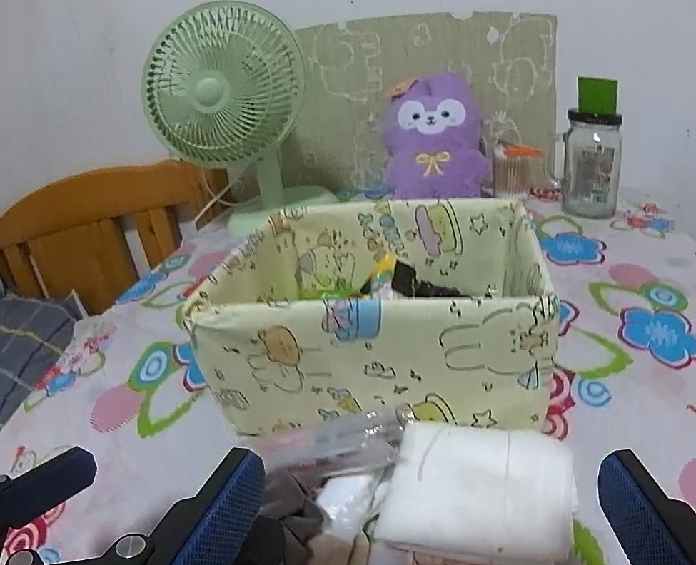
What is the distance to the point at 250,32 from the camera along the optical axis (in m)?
0.439

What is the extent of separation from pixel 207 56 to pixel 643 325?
1.734 ft

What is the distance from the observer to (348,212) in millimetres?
338

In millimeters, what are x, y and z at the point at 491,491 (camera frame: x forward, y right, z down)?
(174, 62, 94)

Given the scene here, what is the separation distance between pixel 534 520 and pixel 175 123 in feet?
1.803

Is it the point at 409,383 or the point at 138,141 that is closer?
the point at 409,383

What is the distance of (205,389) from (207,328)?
0.408 ft

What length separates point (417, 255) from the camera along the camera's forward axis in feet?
1.109

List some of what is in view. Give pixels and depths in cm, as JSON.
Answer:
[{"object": "folded white cloth", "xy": [484, 501], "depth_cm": 17.1}, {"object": "yellow-green fabric box", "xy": [376, 358], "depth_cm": 21.2}]

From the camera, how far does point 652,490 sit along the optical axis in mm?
70

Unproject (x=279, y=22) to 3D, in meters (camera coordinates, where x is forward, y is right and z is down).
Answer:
(0.442, -0.091, -0.299)

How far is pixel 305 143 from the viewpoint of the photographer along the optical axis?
71.5 centimetres

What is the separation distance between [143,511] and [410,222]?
27.6 cm

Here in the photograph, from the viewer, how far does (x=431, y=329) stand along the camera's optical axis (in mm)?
197

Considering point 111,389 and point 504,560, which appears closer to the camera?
point 504,560

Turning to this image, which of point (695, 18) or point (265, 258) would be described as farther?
point (695, 18)

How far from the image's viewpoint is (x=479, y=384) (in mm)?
208

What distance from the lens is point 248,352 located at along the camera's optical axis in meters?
0.226
